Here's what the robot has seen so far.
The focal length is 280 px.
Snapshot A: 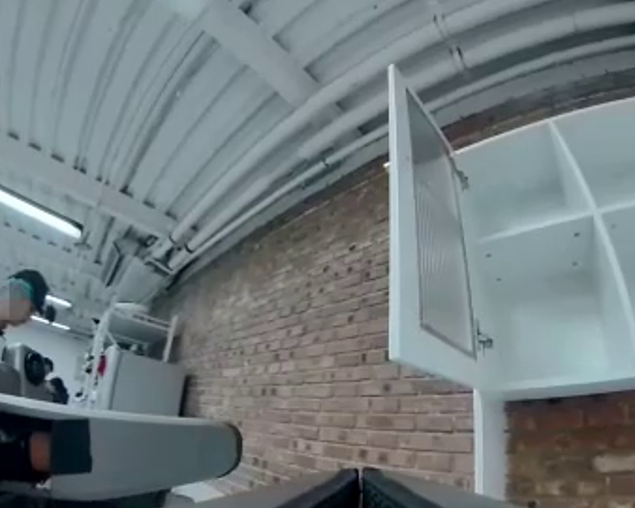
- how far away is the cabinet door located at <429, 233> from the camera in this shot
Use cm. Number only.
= 42
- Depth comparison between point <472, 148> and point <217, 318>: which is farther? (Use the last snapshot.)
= point <217, 318>
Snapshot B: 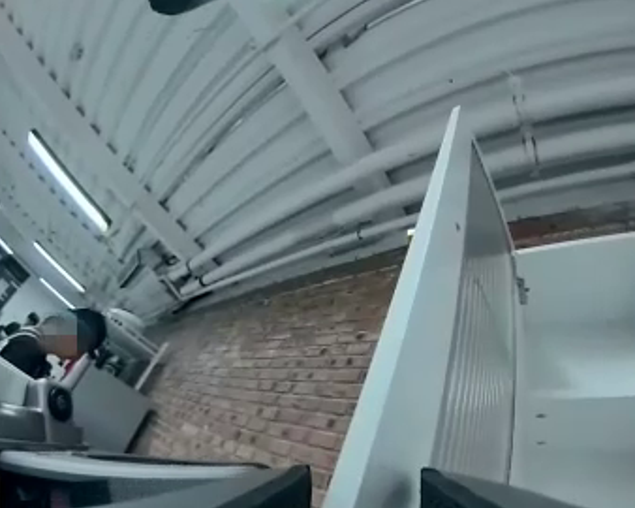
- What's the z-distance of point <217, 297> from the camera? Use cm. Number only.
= 268
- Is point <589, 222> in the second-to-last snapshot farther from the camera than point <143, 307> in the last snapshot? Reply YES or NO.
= NO.
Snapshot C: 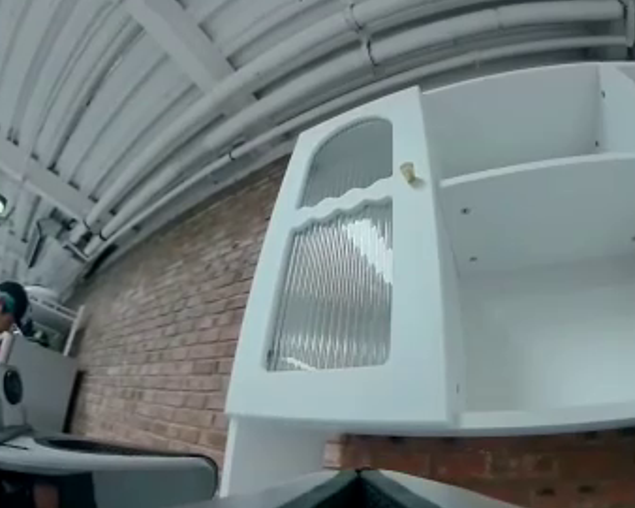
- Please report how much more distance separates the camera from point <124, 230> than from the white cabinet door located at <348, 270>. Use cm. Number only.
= 170
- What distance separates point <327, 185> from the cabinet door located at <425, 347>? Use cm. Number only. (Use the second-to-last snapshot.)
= 130
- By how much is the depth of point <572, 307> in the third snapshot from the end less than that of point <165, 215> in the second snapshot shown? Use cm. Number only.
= 214
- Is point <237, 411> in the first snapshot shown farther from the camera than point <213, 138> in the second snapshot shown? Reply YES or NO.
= NO.
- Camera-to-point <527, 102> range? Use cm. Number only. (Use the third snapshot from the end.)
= 110
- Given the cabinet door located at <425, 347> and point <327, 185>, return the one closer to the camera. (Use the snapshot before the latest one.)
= cabinet door located at <425, 347>
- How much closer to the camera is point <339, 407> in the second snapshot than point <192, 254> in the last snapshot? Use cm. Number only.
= 66
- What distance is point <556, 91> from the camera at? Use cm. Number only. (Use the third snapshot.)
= 48
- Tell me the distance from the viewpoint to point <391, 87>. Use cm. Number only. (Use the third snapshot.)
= 120
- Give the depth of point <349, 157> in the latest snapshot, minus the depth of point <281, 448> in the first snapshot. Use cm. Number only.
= -51
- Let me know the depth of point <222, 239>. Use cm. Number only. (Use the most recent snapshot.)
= 139
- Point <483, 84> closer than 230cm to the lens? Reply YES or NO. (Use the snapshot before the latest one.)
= YES.
